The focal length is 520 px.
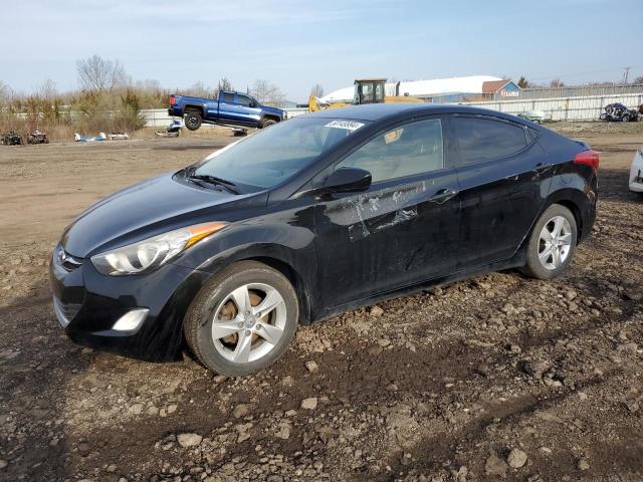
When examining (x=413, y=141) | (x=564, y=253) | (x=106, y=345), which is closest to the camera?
(x=106, y=345)

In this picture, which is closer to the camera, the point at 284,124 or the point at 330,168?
the point at 330,168

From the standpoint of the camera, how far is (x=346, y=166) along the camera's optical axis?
347 centimetres

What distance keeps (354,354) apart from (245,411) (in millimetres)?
892

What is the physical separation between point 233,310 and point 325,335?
34.4 inches

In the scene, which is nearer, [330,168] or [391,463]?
[391,463]

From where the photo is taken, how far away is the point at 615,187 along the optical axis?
9336 mm

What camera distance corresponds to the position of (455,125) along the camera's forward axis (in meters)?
4.05

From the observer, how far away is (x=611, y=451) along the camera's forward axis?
8.18 feet

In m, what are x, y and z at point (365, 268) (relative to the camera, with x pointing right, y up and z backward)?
(0.30, -0.19, -3.51)

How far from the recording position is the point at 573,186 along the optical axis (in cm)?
456

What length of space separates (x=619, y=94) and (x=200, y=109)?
33269 millimetres

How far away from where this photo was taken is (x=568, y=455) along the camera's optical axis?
2.48 m

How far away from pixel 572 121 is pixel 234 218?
40772mm

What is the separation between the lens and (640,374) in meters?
3.17

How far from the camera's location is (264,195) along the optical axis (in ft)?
10.6

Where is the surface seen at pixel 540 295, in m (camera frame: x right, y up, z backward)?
(1.84, -0.46, -4.39)

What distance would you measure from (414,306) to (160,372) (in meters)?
2.02

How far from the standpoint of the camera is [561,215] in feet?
15.0

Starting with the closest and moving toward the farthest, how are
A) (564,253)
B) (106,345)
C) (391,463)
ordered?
1. (391,463)
2. (106,345)
3. (564,253)

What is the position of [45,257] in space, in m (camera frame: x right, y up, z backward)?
(-3.01, -0.18, -5.68)

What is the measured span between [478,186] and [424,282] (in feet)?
2.80

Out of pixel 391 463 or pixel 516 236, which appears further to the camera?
pixel 516 236
